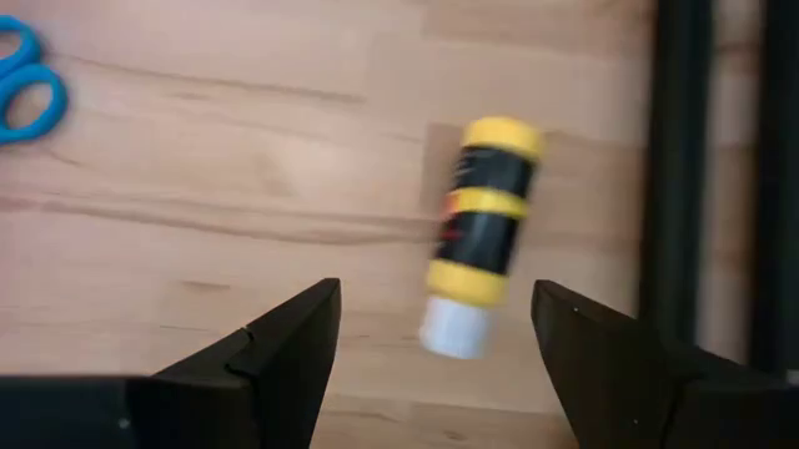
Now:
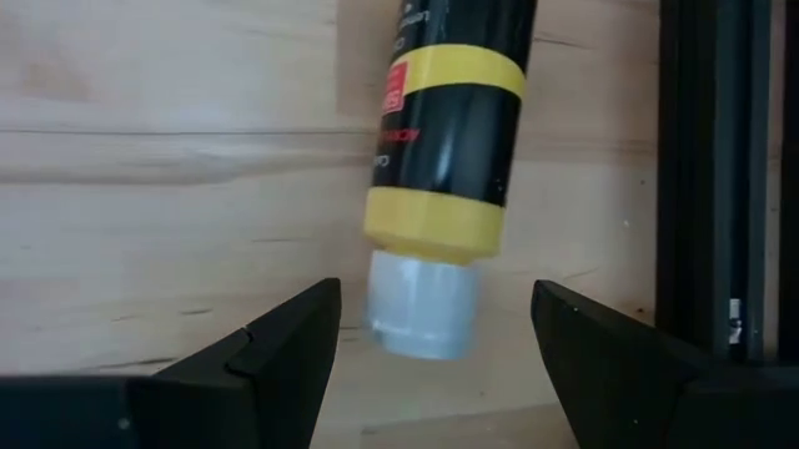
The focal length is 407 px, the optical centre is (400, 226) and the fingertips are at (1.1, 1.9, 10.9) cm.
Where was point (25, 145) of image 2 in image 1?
[260, 218]
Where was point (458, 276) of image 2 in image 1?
[477, 313]
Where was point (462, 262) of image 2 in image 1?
[481, 306]
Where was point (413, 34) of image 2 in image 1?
[463, 178]
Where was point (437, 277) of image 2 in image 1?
[465, 313]
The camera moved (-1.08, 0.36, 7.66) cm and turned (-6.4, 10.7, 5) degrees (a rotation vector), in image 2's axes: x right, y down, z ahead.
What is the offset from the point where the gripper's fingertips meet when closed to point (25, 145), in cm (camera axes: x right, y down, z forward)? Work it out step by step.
Match in image 1: (260, 218)
Lens distortion: small
Without the rotation = (260, 218) rotated by (6.4, -10.7, -5) degrees = (164, 186)
Disparity in x = 164 - 25 = 139 px
Pixels from centre = 164 - 400 = -236 px
Depth = (focal length * move right - pixels from centre * move ahead) / disparity = (407 * (-1.08) - (-236) * 7.66) / 139 = (-439.56 - (-1807.76)) / 139 = 1368.2 / 139 = 9.8 cm
Right of the camera = (x - centre x) * depth / focal length = (25 - 400) * 9.8 / 407 = -9.0 cm
Down from the camera = (y - centre y) * depth / focal length = (145 - 226) * 9.8 / 407 = -2.0 cm
From the fingertips = (right, down, depth) - fingertips = (-9.0, -2.0, 9.8) - (1.1, 1.9, 10.9) = (-10.1, -3.9, -1.1) cm
Would the fingertips close on that exact spot? no
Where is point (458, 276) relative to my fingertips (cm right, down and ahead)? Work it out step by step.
Match in image 1: (477, 313)
Lens distortion: small
Without the rotation = (477, 313) rotated by (6.4, -10.7, -5) degrees = (405, 262)
Disparity in x = 405 - 458 = -53 px
Pixels from centre = 405 - 400 = 5 px
Depth = (focal length * move right - pixels from centre * move ahead) / disparity = (407 * (-1.08) - 5 * 7.66) / (-53) = (-439.56 - 38.3) / (-53) = -477.86 / (-53) = 9.0 cm
Right of the camera = (x - centre x) * depth / focal length = (458 - 400) * 9.0 / 407 = 1.3 cm
Down from the camera = (y - centre y) * depth / focal length = (276 - 226) * 9.0 / 407 = 1.1 cm
From the fingertips = (right, down, depth) - fingertips = (1.3, 1.1, 9.0) - (1.1, 1.9, 10.9) = (0.2, -0.8, -1.9) cm
Would the fingertips close on that exact spot? maybe
